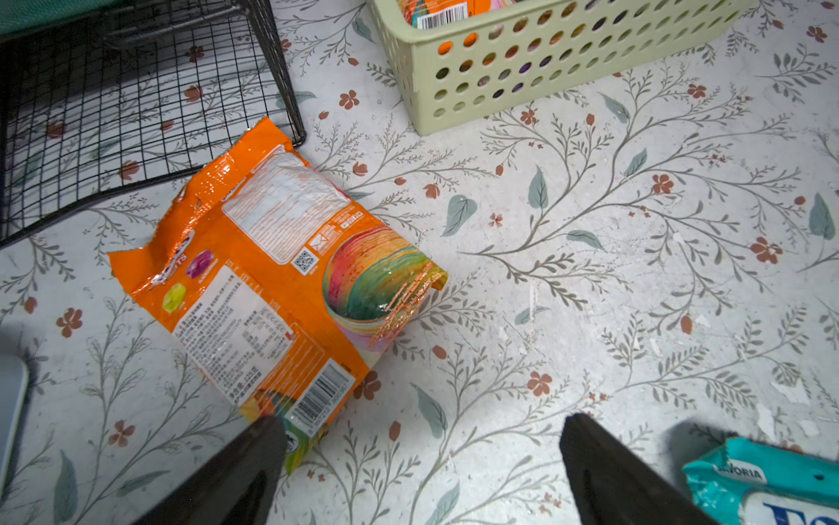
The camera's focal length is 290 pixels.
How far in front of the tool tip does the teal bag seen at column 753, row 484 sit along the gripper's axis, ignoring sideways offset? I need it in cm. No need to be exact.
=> 2 cm
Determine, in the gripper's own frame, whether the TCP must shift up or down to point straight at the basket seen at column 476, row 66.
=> up
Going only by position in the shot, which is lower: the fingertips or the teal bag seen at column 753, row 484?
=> the teal bag seen at column 753, row 484
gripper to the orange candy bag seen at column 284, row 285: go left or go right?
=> left
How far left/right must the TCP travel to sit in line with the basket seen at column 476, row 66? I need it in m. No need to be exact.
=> 0.03 m right
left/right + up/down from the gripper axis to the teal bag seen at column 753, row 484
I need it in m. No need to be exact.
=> 0.17 m right, 0.07 m down
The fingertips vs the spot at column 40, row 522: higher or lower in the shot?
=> higher
